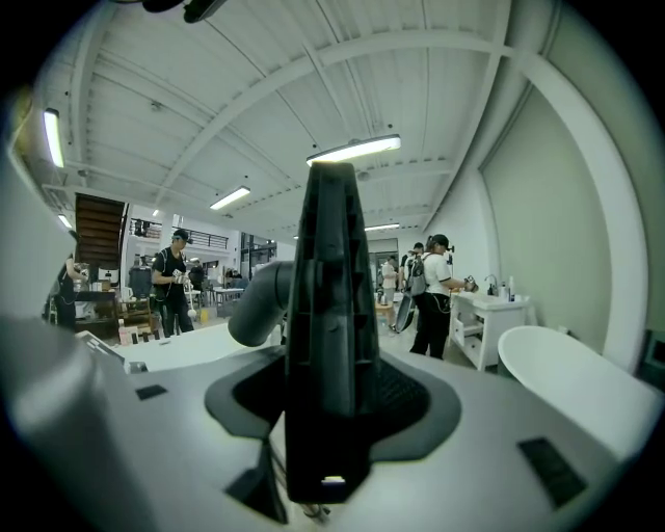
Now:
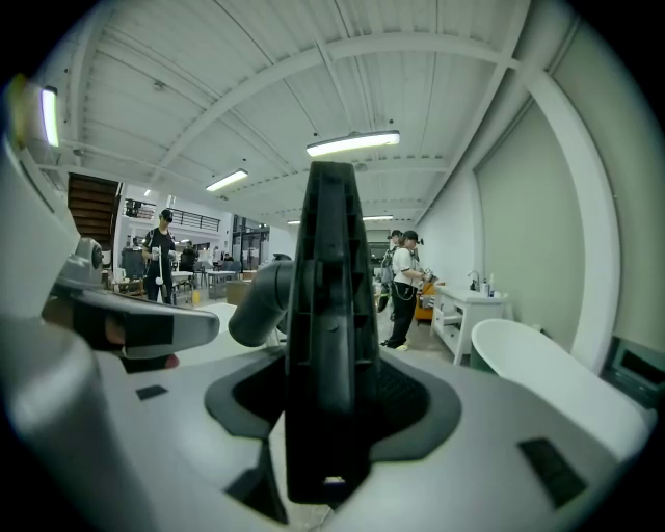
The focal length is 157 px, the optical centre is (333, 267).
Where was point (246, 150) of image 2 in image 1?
[247, 166]
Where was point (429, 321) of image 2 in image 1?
[447, 332]
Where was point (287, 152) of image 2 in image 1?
[287, 166]
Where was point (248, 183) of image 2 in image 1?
[252, 200]
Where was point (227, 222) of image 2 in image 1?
[234, 240]
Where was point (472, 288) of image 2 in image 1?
[490, 293]
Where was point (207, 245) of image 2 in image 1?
[216, 263]
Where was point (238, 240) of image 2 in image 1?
[246, 257]
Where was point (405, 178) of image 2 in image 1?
[409, 183]
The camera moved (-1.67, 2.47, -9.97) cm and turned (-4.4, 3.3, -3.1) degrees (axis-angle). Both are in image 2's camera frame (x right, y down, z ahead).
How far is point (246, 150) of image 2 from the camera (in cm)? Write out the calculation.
Match in image 1: (247, 166)
Lens distortion: too large to triangulate
Depth by eye ≈ 201.1 cm
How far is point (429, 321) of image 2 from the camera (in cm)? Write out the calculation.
Match in image 1: (447, 332)
Lens distortion: too large to triangulate
Depth by eye ≈ 261.3 cm
